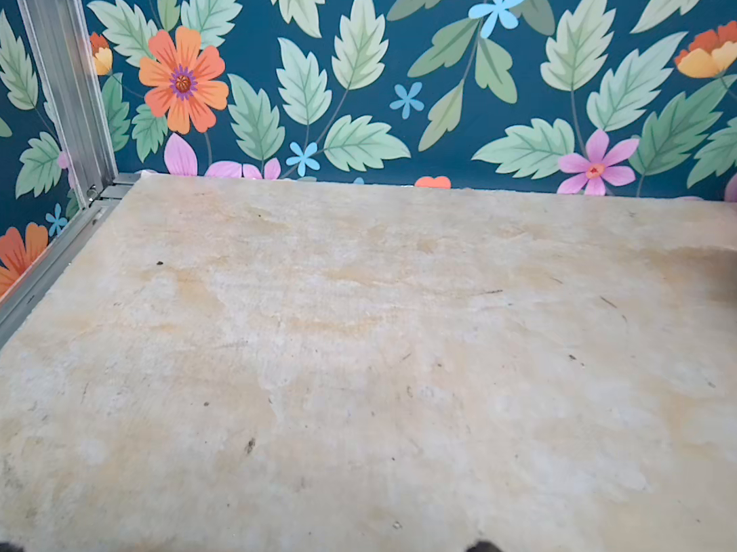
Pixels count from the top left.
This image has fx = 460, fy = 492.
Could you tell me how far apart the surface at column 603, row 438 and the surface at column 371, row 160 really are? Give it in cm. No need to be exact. 29 cm.
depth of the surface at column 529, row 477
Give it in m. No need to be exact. 0.22 m.
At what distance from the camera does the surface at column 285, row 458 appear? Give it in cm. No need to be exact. 21 cm.
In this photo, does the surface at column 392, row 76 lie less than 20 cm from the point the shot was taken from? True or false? False.
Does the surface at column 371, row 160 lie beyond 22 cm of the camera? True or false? True.
